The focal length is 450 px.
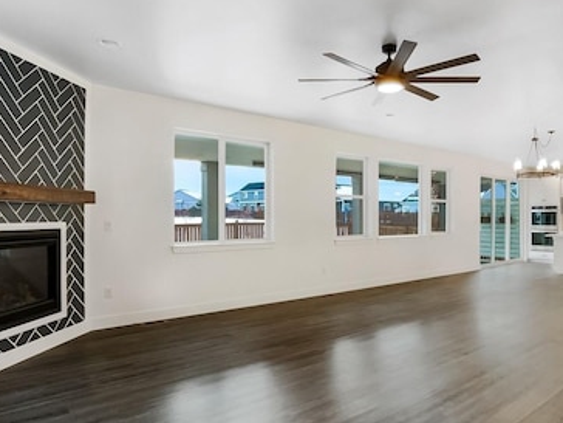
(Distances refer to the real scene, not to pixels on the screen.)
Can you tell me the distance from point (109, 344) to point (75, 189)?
4.87 ft

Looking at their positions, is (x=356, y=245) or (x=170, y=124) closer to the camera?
(x=170, y=124)

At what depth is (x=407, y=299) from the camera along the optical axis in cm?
638

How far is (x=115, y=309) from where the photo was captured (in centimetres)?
506

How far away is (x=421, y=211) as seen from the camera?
8519 mm

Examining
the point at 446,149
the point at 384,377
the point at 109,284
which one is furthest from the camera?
the point at 446,149

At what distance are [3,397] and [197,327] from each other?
2.00m

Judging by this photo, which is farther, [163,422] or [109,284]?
[109,284]

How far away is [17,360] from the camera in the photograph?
13.0 ft

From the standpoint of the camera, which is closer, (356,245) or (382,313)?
(382,313)

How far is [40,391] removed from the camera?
3.31 metres

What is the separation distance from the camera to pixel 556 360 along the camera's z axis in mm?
3588

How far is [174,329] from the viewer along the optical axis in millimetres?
4924

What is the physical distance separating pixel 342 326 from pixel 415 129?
3.41 m

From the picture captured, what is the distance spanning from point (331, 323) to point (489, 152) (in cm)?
587

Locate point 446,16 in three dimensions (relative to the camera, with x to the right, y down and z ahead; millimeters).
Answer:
(1116, -1308, 2953)

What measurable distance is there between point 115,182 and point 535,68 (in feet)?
14.1

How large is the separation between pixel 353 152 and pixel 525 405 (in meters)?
5.05

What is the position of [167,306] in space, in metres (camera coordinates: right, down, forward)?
(-1.29, 1.10, 5.42)

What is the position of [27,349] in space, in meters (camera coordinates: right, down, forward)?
(-2.12, 1.17, 4.06)

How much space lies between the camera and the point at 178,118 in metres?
5.48

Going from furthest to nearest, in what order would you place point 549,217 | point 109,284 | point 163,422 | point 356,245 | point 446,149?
point 549,217 → point 446,149 → point 356,245 → point 109,284 → point 163,422

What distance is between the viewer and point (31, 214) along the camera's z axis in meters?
4.11
